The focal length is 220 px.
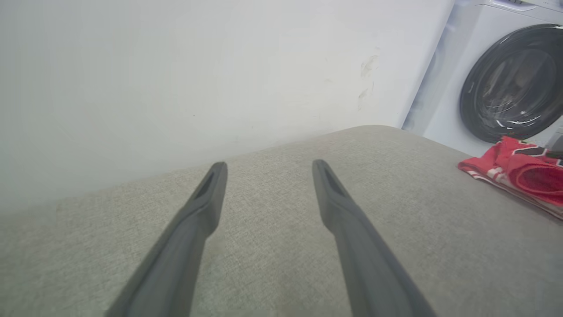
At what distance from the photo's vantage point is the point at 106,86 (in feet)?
0.961

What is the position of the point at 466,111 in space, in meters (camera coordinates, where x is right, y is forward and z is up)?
(0.737, 0.831, 0.161)

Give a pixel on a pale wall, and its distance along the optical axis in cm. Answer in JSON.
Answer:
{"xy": [175, 79], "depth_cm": 34.6}

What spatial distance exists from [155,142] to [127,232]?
234mm

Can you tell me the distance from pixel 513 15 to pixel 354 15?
60.7 centimetres

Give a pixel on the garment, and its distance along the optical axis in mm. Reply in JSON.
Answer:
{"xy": [518, 176], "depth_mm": 271}

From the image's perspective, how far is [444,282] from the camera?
156 mm

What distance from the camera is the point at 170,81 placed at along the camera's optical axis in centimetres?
34.3

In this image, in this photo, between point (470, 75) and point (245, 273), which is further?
point (470, 75)

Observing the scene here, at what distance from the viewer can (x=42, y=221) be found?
0.173m

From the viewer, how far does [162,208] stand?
0.647 ft

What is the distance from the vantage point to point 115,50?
28.2cm

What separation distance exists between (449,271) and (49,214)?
1.123 feet

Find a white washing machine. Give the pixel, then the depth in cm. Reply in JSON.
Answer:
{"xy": [502, 75], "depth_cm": 75.6}

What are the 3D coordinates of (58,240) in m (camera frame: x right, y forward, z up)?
(-0.169, 0.155, -0.067)

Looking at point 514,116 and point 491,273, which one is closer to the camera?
point 491,273

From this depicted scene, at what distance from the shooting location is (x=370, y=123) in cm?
81.1

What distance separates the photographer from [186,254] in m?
0.063

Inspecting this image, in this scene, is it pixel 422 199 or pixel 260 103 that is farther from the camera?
pixel 260 103

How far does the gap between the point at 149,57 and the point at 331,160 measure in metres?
0.305
